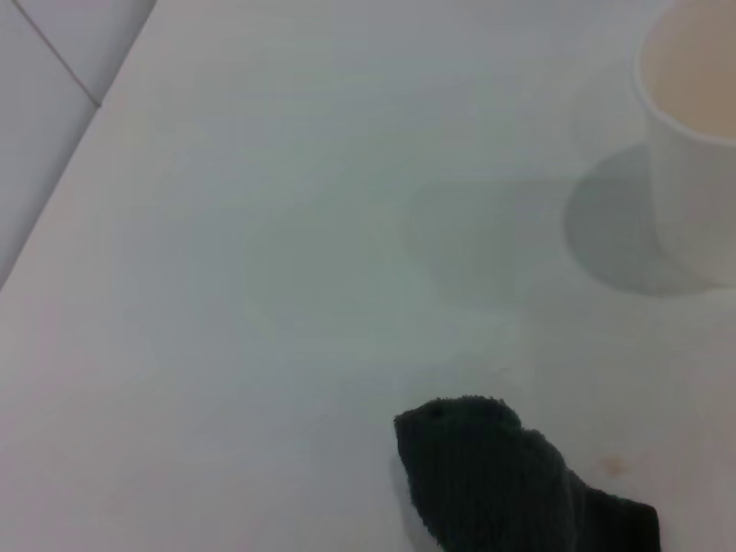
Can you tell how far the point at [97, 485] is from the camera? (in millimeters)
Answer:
277 mm
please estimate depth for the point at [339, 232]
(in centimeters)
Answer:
31.2 cm
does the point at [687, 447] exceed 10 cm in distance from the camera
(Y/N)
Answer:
Y
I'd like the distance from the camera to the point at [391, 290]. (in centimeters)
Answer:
28.7 cm
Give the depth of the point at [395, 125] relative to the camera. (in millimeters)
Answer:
340 mm
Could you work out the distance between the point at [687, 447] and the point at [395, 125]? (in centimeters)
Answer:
19.4 cm
